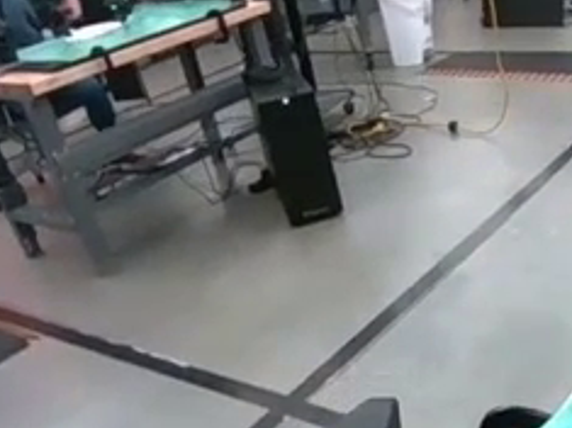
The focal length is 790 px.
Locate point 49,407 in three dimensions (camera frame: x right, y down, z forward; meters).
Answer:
(-0.752, 0.639, 2.766)

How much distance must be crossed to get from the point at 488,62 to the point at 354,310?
311.0 cm

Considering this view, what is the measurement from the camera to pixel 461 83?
16.608ft

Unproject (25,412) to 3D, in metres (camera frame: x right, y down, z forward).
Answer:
(-0.833, 0.658, 2.791)

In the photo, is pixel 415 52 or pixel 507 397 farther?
pixel 415 52

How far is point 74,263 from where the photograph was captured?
151.08 inches

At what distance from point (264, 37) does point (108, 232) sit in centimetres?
119.9

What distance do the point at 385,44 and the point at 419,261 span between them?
10.385ft

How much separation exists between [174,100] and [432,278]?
153.6cm

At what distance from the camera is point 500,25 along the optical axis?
232.30 inches

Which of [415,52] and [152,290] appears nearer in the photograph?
[152,290]

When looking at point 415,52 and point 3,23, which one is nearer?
point 3,23

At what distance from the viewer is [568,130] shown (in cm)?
391.3

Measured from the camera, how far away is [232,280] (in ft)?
10.807

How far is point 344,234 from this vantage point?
345.0 cm

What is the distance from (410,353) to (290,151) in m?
1.339

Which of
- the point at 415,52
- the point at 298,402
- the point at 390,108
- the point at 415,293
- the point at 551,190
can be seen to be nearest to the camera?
the point at 298,402

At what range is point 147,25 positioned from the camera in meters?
3.694

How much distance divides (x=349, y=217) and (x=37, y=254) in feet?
4.908

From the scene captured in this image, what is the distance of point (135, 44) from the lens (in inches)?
139.02

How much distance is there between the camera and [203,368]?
2.735 meters

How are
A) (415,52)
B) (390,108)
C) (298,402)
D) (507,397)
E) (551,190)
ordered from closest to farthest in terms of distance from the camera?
1. (507,397)
2. (298,402)
3. (551,190)
4. (390,108)
5. (415,52)

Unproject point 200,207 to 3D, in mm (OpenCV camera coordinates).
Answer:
(-393, -21, 4111)
